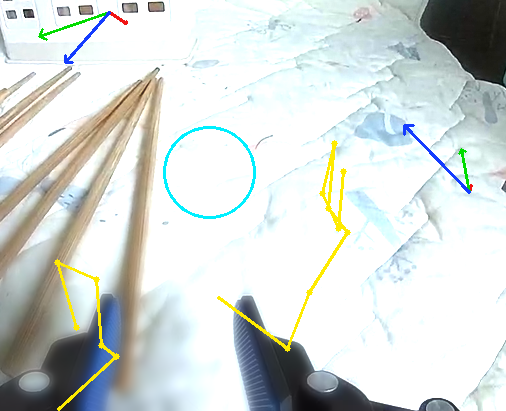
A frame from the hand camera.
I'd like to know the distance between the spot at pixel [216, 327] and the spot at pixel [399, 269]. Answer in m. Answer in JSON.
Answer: {"answer_m": 0.093}
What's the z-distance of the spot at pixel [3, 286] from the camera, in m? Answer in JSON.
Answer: {"answer_m": 0.159}
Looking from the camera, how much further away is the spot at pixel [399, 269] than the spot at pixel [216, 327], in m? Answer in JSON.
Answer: {"answer_m": 0.028}
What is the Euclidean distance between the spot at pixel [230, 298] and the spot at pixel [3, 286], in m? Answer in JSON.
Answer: {"answer_m": 0.106}
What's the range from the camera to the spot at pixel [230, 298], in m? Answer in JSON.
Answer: {"answer_m": 0.169}
